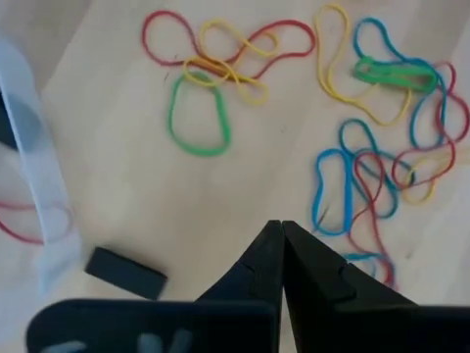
Find the depth of the small black block located at (131, 276).
(a) 15 inches (b) 9 inches (c) 6 inches (d) 23 inches
=> (b)
Along whichever side is longest, how long is the small black block located at (131, 276)?
(a) 2 inches (b) 4 inches (c) 1 inch (d) 8 inches
=> (a)
Test: the small black block located at (131, 276) width greater than 1.8 inches?
(a) No (b) Yes
=> (a)
